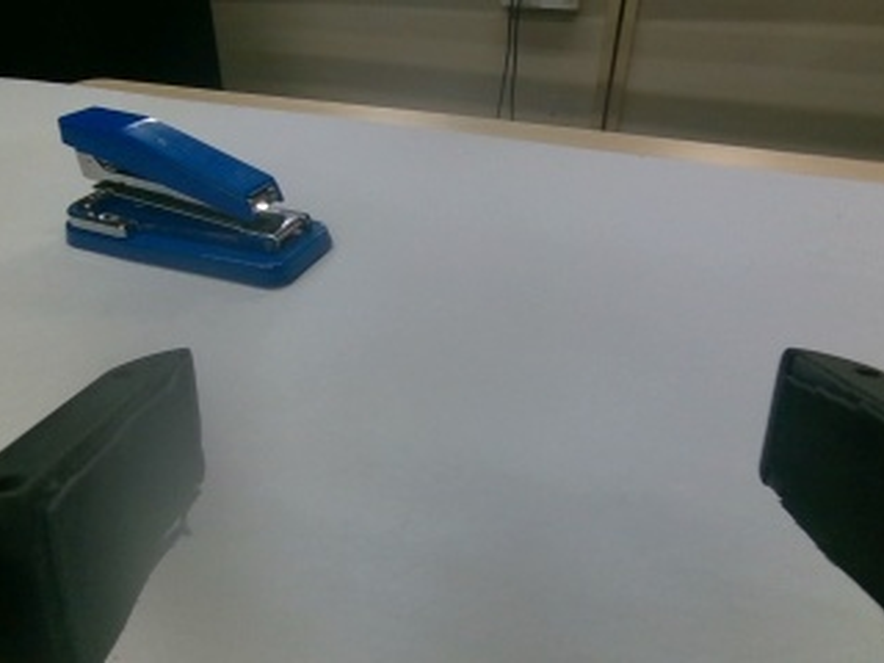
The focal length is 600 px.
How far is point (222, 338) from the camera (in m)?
0.236
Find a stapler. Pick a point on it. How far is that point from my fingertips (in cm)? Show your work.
Where the fingertips would meet: at (472, 365), depth ≈ 11.2 cm
Stapler: at (178, 211), depth ≈ 27.8 cm
Ahead = object depth - fingertip depth = 27.8 - 11.2 = 16.6 cm
Right of the fingertips ≈ -12.3 cm
Down from the fingertips ≈ -6.2 cm
Total distance = √(ahead² + right² + down²) = √(16.6² + (-12.3)² + (-6.2)²) = 21.6 cm
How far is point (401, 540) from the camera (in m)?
0.163
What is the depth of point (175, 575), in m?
0.156
